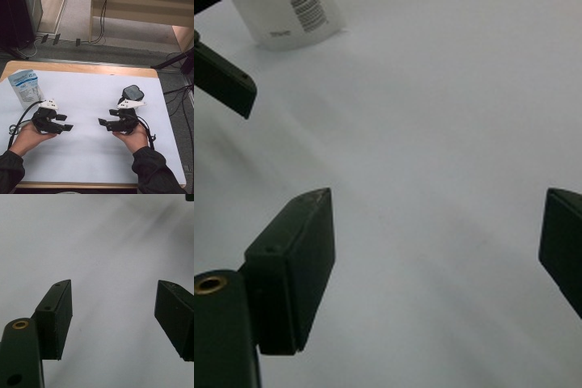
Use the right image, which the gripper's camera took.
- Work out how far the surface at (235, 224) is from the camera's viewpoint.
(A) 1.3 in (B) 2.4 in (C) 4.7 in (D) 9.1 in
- (D)
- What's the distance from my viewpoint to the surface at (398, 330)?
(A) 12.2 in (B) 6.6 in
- (B)
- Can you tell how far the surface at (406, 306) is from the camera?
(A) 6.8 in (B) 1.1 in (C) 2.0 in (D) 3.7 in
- (A)
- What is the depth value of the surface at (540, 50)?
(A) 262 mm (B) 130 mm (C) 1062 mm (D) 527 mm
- (A)
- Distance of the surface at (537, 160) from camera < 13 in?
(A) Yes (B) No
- (A)
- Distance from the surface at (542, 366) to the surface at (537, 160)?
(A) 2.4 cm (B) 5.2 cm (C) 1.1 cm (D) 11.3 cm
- (D)
